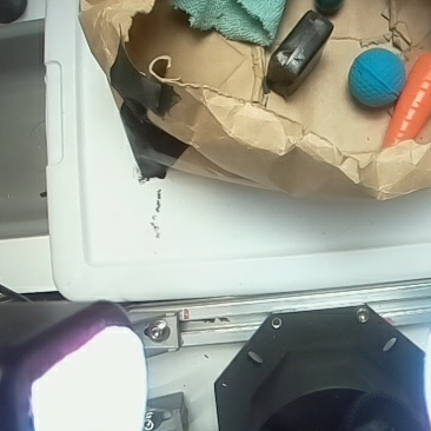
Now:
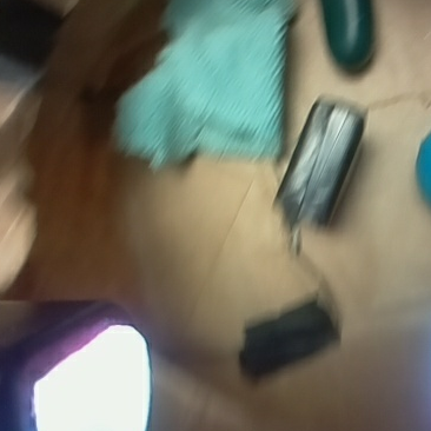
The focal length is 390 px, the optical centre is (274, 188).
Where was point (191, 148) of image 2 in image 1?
[214, 23]
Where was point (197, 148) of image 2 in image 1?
[213, 28]
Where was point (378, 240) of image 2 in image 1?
[315, 115]
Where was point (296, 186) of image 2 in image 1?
[281, 57]
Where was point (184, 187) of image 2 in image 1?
[195, 52]
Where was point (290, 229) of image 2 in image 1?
[262, 95]
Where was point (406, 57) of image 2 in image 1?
[357, 16]
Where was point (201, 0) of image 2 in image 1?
out of view
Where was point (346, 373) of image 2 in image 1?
[275, 194]
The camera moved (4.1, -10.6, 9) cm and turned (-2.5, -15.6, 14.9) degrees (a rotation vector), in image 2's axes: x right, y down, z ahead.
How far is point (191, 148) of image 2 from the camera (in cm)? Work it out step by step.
In image 1: (214, 23)
Lens distortion: small
With the camera's turn undone = (214, 23) rotated by (2.5, 15.6, -14.9) degrees = (277, 13)
Shift in y = 13 − 148 = -135 px
Pixels from centre = 13 − 188 = -175 px
Depth = (focal length × move down − pixels from centre × move ahead) / shift = (390 × (-10.6) − (-175) × 9) / (-135) = (-4134 − (-1575)) / (-135) = -2559 / (-135) = 19.0 cm
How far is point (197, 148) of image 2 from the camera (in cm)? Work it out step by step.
In image 1: (213, 28)
Lens distortion: small
With the camera's turn undone = (213, 28) rotated by (2.5, 15.6, -14.9) degrees = (277, 19)
Shift in y = 19 − 148 = -129 px
Pixels from centre = 19 − 188 = -169 px
Depth = (focal length × move down − pixels from centre × move ahead) / shift = (390 × (-10.6) − (-169) × 9) / (-129) = (-4134 − (-1521)) / (-129) = -2613 / (-129) = 20.3 cm
